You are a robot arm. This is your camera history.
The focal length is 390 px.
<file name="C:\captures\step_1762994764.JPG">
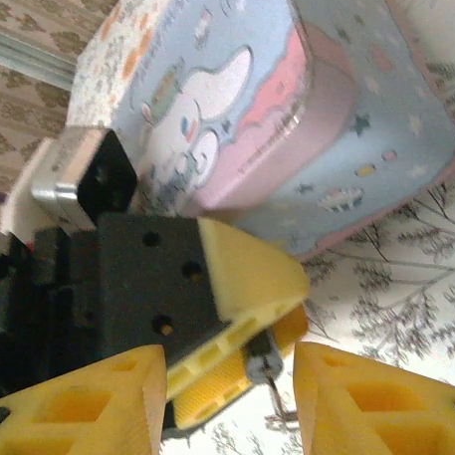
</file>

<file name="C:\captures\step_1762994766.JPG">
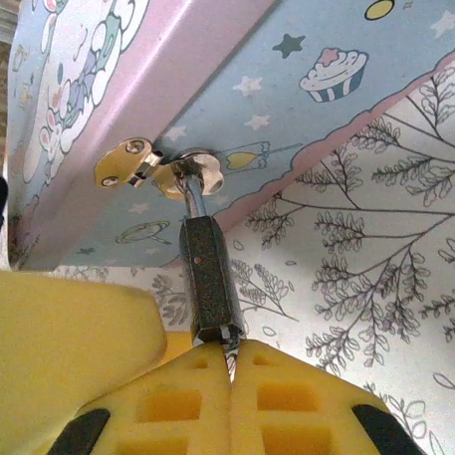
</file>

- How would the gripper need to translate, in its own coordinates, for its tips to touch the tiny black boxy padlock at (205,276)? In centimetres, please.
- 0.6 centimetres left, 2.0 centimetres up and 0.7 centimetres forward in the hand's frame.
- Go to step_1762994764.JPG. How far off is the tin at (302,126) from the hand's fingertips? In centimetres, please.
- The tin at (302,126) is 6.3 centimetres away.
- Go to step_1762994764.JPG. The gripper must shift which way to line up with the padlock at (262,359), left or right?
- I'd say right.
